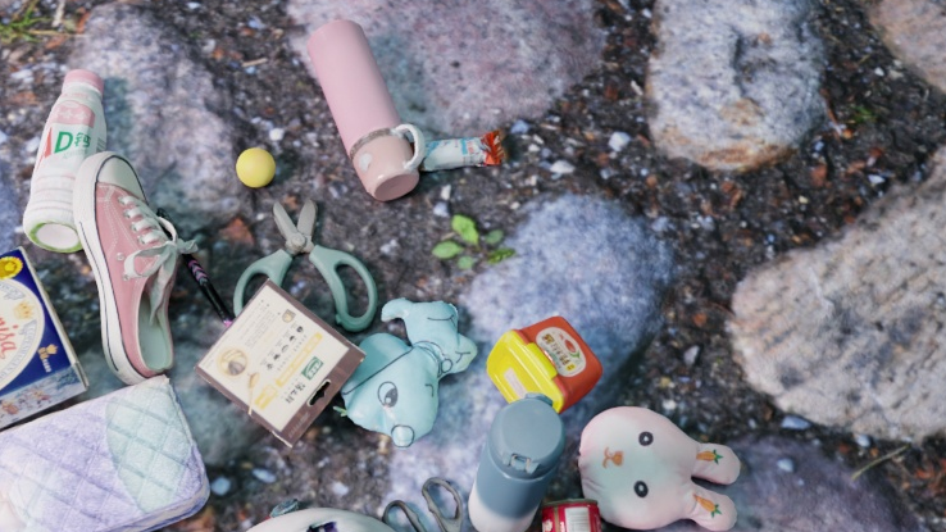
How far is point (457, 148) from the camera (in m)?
1.24
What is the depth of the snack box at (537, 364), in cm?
113.6
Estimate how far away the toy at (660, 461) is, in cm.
111.5
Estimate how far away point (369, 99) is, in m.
1.20
